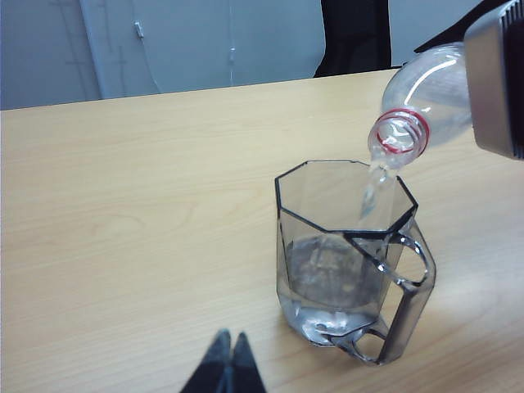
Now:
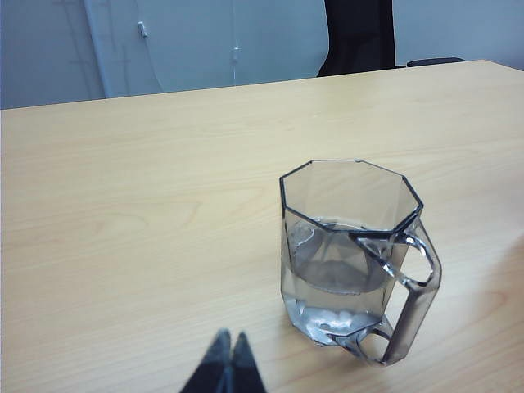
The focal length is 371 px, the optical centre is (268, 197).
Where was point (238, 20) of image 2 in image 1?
[235, 21]
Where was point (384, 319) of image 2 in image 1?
[380, 319]
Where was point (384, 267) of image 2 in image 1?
[379, 267]
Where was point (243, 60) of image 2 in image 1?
[240, 60]
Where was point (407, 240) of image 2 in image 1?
[401, 240]
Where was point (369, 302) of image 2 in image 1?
[364, 302]
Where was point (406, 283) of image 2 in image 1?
[400, 283]
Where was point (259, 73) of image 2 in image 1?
[256, 73]
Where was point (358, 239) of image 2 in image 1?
[353, 239]
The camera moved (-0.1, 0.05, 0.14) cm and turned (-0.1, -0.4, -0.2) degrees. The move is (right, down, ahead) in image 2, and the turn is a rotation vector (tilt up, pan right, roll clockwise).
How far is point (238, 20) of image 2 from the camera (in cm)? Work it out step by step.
Match in image 1: (235, 21)
Lens distortion: small
Without the rotation = (235, 21) rotated by (0.1, 0.4, 0.2) degrees = (238, 20)
Parallax in x = 238 - 238 = 0 px, too small to triangulate
Estimated depth ≈ 171.5 cm
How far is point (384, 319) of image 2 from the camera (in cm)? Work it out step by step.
Match in image 1: (380, 319)
Lens distortion: small
Without the rotation = (380, 319) rotated by (0.1, 0.4, 0.2) degrees = (382, 319)
Parallax in x = 382 - 384 = -2 px, too small to triangulate
Estimated depth ≈ 24.9 cm
